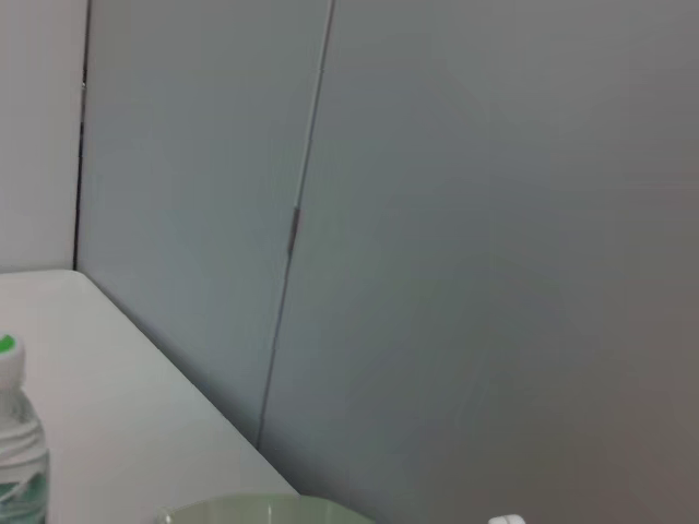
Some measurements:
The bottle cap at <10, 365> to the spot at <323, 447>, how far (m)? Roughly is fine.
0.28 m
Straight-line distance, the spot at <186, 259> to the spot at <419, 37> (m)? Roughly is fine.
0.34 m
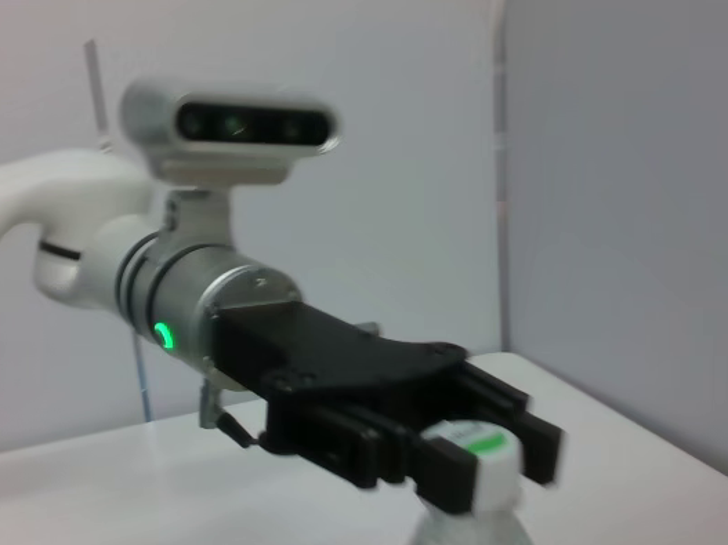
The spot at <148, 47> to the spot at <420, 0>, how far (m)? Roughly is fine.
0.26 m
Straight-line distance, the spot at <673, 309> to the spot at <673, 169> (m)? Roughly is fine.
0.11 m
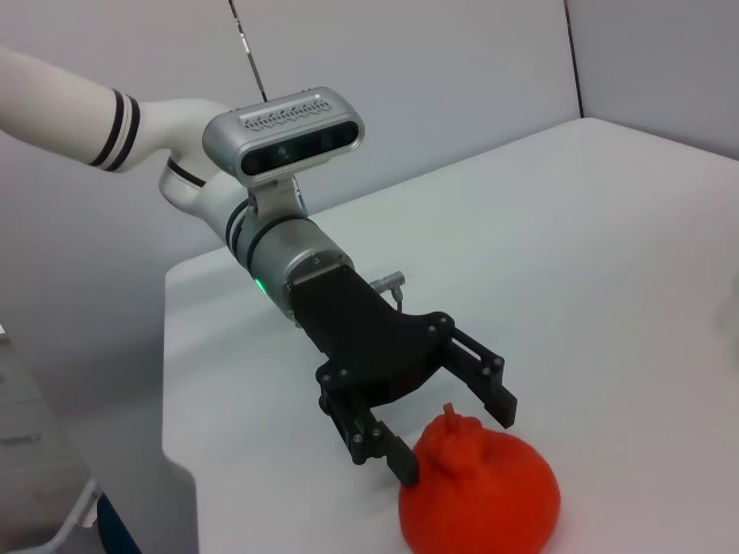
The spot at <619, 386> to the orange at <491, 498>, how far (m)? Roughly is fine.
0.15 m
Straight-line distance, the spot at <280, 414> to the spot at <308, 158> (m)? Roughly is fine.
0.20 m
